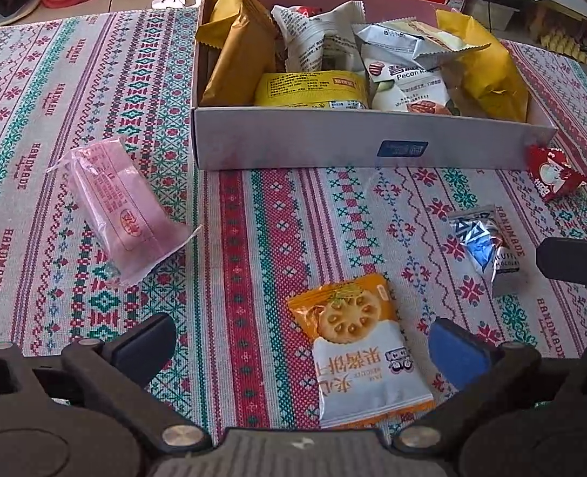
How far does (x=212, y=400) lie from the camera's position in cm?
16.7

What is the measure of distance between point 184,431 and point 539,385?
8.0cm

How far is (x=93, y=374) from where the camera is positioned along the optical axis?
0.08 meters

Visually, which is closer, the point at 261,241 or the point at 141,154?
the point at 261,241

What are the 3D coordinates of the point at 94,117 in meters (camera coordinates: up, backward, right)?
(0.085, -0.254, -0.142)

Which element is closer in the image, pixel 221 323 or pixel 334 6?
pixel 221 323

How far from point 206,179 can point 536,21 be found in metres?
1.55

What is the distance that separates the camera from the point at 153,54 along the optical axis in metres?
0.30

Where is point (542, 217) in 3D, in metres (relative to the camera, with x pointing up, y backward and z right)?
(0.014, -0.251, 0.180)

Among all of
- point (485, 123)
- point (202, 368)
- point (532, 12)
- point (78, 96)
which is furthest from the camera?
point (532, 12)

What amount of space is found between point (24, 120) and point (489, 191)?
0.34 m

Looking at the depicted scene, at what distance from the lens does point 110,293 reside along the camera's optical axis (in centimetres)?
18.6

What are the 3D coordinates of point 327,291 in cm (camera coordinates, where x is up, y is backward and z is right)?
(-2.6, -19.7, 1.7)

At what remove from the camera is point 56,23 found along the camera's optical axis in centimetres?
32.0

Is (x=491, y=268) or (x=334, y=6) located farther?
(x=334, y=6)

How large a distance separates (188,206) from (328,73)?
123 mm

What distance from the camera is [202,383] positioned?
0.17 meters

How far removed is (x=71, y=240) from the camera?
0.656ft

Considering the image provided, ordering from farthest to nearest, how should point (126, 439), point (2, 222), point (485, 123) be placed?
1. point (485, 123)
2. point (2, 222)
3. point (126, 439)

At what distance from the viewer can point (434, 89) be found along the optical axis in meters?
0.24

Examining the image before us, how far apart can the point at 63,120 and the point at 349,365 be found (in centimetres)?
24.9

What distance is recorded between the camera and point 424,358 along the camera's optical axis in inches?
7.18

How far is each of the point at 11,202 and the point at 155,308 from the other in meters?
0.12
